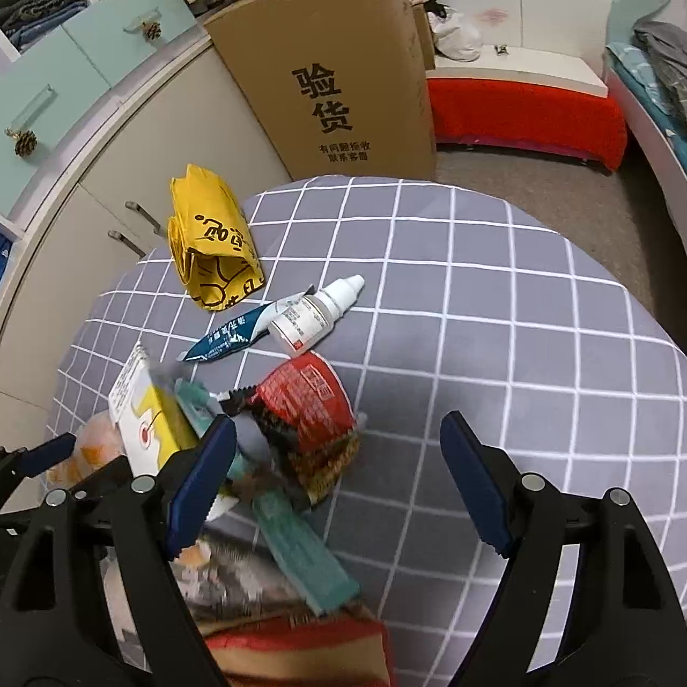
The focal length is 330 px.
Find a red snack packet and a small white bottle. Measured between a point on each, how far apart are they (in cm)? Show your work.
Red snack packet: at (309, 413), depth ≈ 14.3 cm
Small white bottle: at (319, 314), depth ≈ 17.3 cm
Gap in the image plane ≈ 4.5 cm
Depth gap = 17.3 - 14.3 = 3.0 cm
Straight-line distance = √(gap in the image plane² + depth gap²) = √(4.5² + 3.0²) = 5.4 cm
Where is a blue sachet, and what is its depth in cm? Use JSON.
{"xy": [229, 335], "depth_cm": 19.7}
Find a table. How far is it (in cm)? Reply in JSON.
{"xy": [525, 348], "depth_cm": 15.3}
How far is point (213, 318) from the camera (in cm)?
22.1
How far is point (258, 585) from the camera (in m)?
0.13
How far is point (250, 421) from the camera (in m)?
0.18
